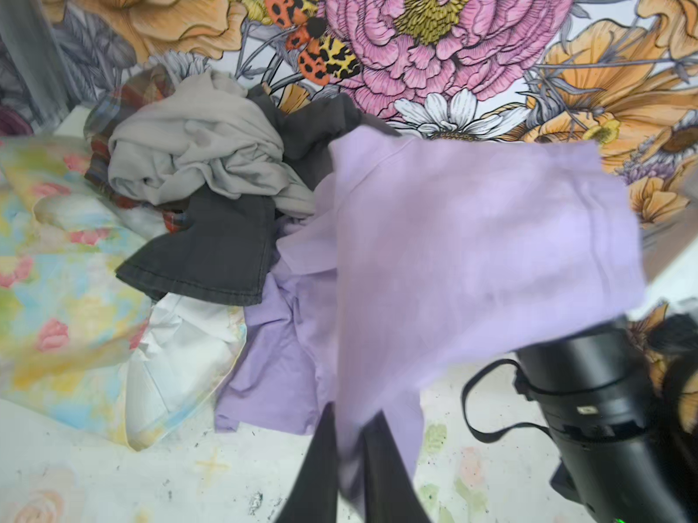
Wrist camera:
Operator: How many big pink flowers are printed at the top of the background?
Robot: One
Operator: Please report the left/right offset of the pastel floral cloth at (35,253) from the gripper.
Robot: 333 millimeters left
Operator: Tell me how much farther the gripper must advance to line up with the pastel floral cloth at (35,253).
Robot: roughly 219 millimeters
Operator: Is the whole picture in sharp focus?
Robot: No, the raised fabric and the gripper near the camera look blurry.
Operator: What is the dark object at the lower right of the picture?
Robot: A black cylindrical device with a strap
